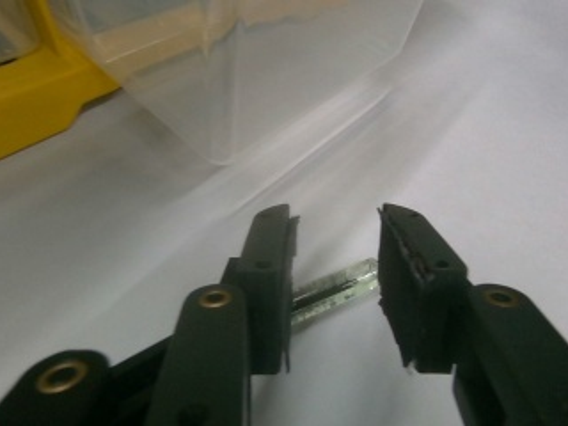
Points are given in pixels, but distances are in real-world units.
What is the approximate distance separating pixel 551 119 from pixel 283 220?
195 mm

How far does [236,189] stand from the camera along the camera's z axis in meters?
0.152

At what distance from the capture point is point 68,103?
14.9cm

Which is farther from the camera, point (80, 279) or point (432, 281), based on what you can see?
point (80, 279)

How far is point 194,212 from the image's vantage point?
0.469 feet

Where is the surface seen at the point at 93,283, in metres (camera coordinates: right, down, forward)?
(-0.060, 0.022, 0.123)

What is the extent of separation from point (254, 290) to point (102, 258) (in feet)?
0.248

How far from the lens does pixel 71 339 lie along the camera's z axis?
11.3 cm

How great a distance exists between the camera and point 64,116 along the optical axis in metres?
0.151

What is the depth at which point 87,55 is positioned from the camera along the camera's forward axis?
0.469ft

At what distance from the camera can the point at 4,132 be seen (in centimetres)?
13.8

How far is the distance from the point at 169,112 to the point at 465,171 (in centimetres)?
13.2

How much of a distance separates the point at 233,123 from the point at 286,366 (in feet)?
0.241

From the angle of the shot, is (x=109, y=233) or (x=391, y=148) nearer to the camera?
(x=109, y=233)

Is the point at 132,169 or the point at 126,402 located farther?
the point at 132,169

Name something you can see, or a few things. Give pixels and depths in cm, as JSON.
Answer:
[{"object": "small pin", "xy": [334, 290], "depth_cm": 12.8}]

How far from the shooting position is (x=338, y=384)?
0.115 m

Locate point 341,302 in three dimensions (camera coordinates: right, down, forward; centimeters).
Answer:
(2.0, 3.0, 13.0)
